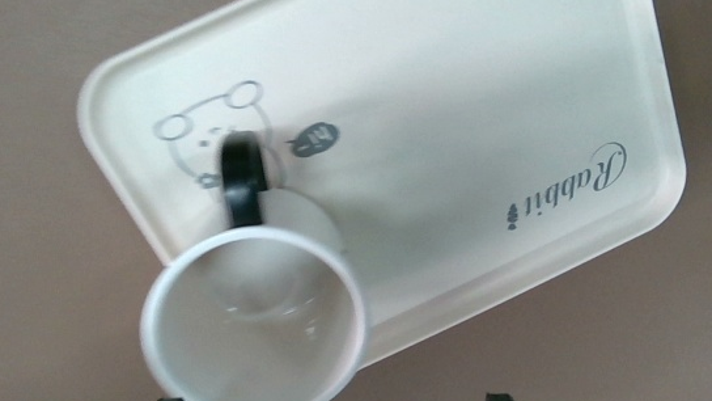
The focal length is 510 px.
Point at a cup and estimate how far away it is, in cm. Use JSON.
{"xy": [254, 328], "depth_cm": 29.8}
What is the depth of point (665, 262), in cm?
34.8
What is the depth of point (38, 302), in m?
0.287
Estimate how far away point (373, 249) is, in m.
0.308
